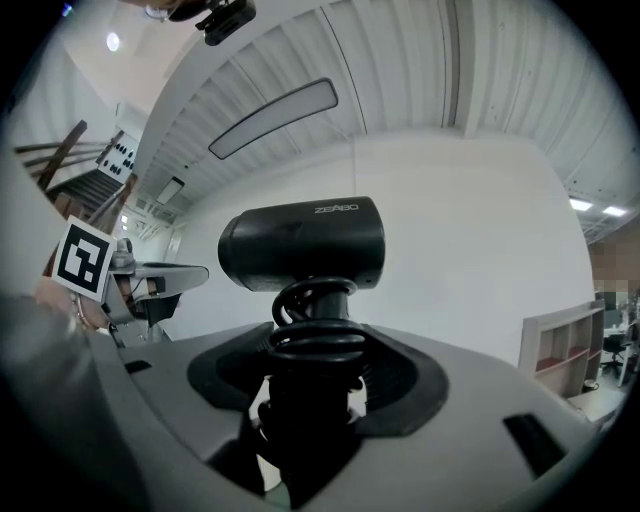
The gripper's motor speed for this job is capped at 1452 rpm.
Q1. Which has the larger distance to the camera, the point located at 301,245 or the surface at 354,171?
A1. The surface at 354,171.

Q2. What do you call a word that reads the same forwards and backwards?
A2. A palindrome

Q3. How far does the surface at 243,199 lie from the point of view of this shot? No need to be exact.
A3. 5ft.

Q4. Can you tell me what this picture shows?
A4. A fisheye view of an indoor space with white walls and a pale ribbed ceiling, with a black cylindrical device on a coiled cable and stand in the foreground.

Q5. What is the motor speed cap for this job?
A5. The motor speed is capped at 1452 rpm.

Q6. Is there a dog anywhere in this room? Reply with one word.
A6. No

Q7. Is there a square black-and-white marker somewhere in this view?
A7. Yes, on the left side.

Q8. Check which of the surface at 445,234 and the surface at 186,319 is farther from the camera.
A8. The surface at 186,319.

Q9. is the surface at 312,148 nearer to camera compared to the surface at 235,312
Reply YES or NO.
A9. NO.

